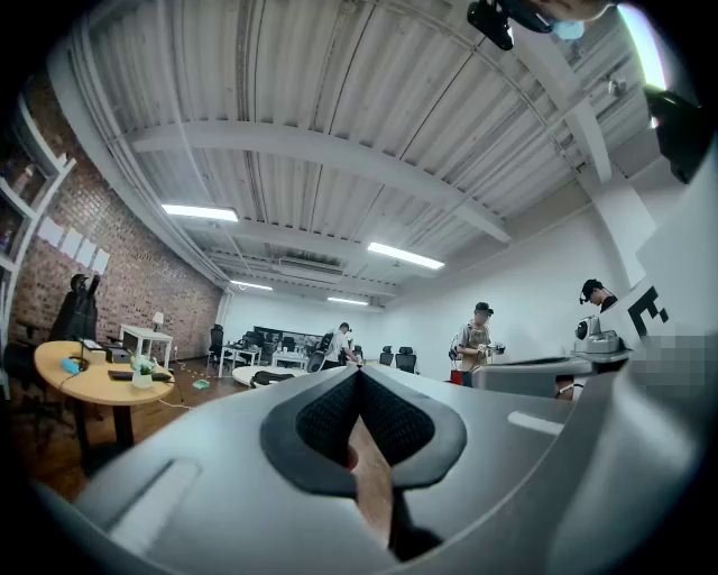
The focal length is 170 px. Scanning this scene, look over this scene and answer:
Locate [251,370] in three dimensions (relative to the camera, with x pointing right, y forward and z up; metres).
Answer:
(-1.260, 1.671, -1.033)

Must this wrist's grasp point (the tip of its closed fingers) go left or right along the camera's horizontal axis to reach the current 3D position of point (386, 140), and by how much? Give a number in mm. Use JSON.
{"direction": "right", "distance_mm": 259}

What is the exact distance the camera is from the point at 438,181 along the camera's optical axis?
160.2 centimetres

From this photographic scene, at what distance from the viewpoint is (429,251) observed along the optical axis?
122.33 inches

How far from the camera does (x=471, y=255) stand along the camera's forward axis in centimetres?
267.2

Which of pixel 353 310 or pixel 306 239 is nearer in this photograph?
pixel 306 239

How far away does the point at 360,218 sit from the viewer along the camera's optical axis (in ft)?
8.045

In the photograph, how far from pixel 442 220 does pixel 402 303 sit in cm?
293.5

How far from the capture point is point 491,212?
1898mm

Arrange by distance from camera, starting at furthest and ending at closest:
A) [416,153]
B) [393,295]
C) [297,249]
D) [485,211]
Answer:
1. [393,295]
2. [297,249]
3. [485,211]
4. [416,153]

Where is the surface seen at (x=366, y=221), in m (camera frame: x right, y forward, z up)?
(0.119, 2.511, 0.942)

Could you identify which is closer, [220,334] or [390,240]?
[390,240]

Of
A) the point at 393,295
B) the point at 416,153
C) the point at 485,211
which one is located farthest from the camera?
the point at 393,295

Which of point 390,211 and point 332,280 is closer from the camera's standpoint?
point 390,211

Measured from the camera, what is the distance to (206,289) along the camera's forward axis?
3887mm

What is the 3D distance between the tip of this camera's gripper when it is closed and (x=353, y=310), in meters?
5.716

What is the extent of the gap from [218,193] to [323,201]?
5.425 feet

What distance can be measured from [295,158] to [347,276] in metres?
3.348

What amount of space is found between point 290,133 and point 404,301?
4449 millimetres

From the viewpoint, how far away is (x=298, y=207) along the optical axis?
89.71 inches

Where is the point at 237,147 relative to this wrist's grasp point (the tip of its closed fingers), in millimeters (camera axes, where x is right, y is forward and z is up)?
(-1106, 971, 1279)

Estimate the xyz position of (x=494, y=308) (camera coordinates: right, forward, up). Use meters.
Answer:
(2.124, 2.215, -0.400)

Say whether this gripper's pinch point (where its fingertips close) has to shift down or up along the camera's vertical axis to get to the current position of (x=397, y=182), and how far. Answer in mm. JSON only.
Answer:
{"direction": "up", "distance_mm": 1028}

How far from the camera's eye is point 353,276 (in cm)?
469.2

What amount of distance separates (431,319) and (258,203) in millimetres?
3986

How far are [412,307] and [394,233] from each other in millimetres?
2312

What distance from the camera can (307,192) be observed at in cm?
203.8
